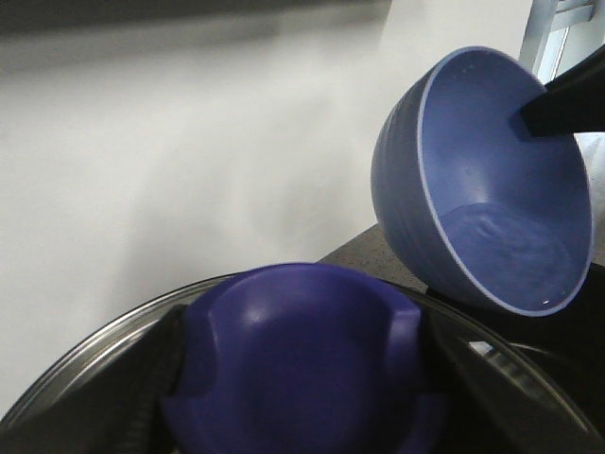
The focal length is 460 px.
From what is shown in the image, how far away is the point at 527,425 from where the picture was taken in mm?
74

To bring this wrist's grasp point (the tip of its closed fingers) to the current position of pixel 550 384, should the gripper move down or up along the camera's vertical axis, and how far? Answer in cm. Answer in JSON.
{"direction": "down", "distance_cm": 3.7}

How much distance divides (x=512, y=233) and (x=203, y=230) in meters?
0.236

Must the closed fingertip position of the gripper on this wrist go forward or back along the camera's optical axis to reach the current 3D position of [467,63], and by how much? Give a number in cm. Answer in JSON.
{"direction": "forward", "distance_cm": 16.6}

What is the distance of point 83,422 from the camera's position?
0.072m

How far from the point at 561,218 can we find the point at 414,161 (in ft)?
0.445

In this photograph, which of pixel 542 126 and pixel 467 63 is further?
pixel 542 126

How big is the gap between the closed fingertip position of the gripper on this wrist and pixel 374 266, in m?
0.424

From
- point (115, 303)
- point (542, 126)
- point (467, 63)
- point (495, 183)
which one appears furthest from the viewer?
point (115, 303)

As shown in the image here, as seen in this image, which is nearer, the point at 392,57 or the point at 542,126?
the point at 542,126

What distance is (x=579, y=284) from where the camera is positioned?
26.8 centimetres

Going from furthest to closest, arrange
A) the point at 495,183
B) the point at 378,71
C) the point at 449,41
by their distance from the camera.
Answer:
the point at 449,41 > the point at 378,71 > the point at 495,183

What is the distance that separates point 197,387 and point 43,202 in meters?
0.247

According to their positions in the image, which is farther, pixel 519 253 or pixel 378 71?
pixel 378 71

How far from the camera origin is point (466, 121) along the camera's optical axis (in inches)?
12.49

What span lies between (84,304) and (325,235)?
0.270m

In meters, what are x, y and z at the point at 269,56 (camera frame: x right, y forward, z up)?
(-0.026, 0.370, 0.120)

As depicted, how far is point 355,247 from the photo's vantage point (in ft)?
1.848

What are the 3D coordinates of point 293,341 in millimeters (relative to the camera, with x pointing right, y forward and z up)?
(-2, 101, -29)

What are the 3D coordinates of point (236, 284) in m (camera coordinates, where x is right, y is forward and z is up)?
(-0.015, 0.103, -0.017)

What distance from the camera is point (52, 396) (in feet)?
0.235

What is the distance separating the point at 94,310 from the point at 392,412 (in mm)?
309

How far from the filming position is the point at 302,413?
0.091 metres

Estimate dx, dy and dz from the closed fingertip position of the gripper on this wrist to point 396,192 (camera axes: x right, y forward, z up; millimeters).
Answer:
(51, 134, 41)

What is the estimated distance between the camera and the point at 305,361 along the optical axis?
0.098 metres

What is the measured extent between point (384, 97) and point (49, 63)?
13.36 inches

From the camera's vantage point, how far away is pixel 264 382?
94 mm
